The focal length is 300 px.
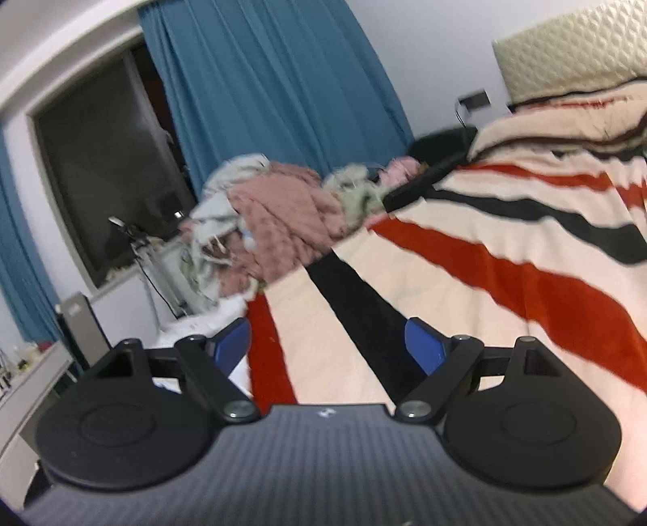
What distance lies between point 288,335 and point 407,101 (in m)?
1.77

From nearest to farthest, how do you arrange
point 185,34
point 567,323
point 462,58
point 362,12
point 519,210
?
point 567,323 → point 519,210 → point 462,58 → point 185,34 → point 362,12

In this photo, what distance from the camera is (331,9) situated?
1.57 m

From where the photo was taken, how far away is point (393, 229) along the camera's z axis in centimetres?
72.5

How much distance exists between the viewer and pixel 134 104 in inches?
57.63

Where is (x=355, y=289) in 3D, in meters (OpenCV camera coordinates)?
(0.051, 0.074, 0.573)

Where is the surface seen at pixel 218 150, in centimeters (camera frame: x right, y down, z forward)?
(-61.8, -56.0, 153.9)

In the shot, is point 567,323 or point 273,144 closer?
point 567,323

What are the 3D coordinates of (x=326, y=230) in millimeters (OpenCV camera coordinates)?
(-8, -84, 1212)

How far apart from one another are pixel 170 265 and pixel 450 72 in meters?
1.87

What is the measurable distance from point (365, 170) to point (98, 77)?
192.9 centimetres

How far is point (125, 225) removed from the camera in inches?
48.62

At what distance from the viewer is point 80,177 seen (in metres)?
1.41

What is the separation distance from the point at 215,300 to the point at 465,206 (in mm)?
1053

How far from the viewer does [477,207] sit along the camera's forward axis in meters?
0.63

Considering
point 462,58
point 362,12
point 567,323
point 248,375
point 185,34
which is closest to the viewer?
point 567,323

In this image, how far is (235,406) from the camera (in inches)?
2.22

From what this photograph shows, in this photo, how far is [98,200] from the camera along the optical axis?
149.1 cm

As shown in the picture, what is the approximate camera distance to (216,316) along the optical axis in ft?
2.14

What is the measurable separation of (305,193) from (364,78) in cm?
105.9

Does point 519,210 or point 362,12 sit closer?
point 519,210

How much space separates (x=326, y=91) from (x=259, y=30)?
1.996 feet

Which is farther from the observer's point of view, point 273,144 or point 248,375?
point 273,144
